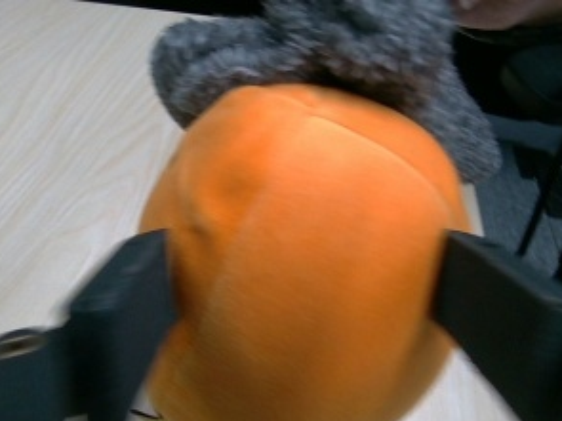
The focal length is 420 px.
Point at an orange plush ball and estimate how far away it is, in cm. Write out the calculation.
Position in the image: (305, 200)
Edge pixels: (172, 270), (437, 270)
Size in pixels = 437 − 172 = 265 px
Real size ≈ 5.9 cm
Distance = focal length × real size ÷ size in pixels = 420 × 5.9 ÷ 265 = 9.4 cm
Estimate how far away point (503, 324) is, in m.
0.074
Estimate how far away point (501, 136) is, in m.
1.421
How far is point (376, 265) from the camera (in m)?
0.094
